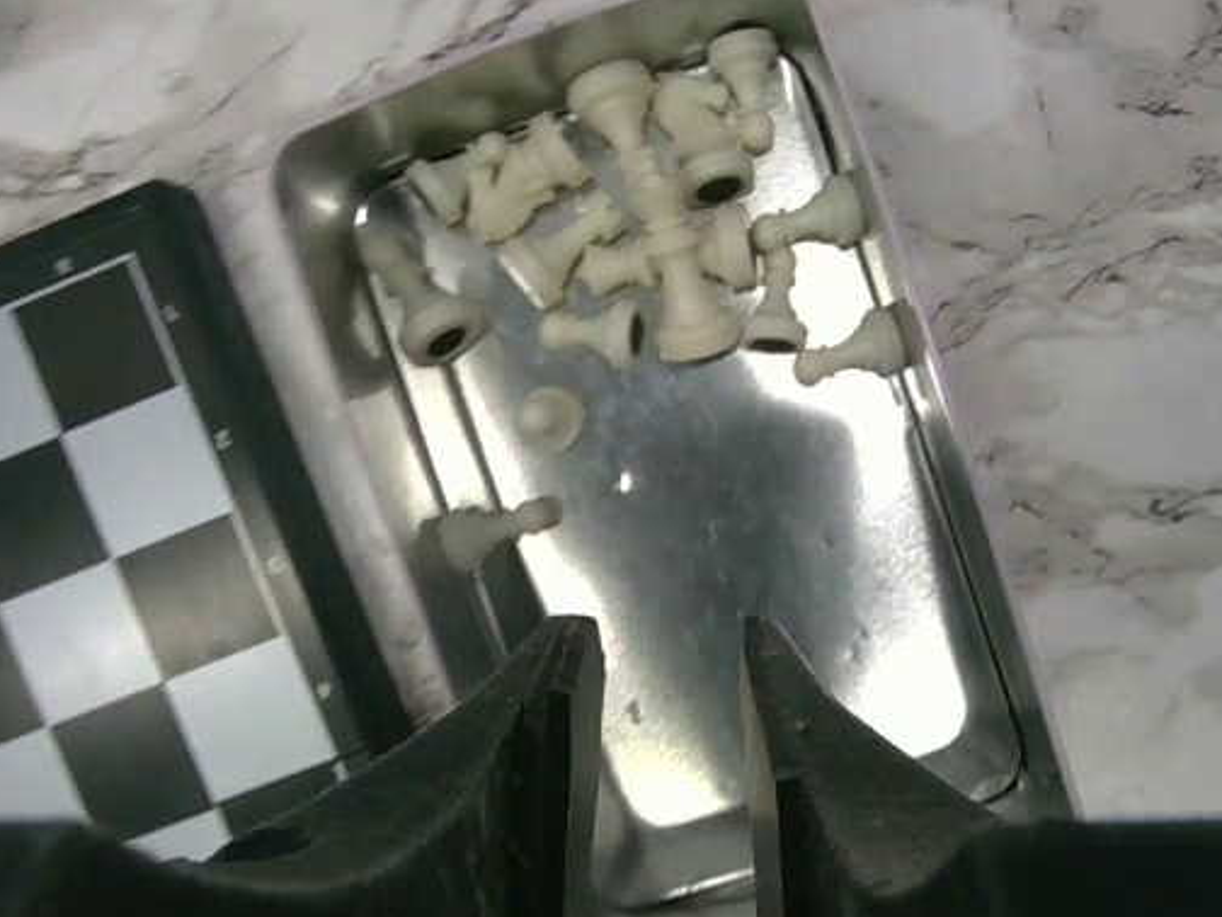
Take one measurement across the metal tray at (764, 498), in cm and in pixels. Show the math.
Real span ≈ 17.1 cm
Edge pixels: (495, 48), (743, 768)
Span in the image = √((743 - 495)² + (768 - 48)²) = 762 px
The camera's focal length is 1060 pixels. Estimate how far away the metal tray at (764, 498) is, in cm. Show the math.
Distance = focal length · real span / span in the image = 1060 · 17.1 / 762 = 23.8 cm
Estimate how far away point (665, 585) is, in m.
0.26
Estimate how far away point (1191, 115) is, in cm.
24.4
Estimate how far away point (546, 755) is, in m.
0.10
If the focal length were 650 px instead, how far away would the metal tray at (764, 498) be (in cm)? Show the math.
Distance = focal length · real span / span in the image = 650 · 17.1 / 762 = 14.6 cm
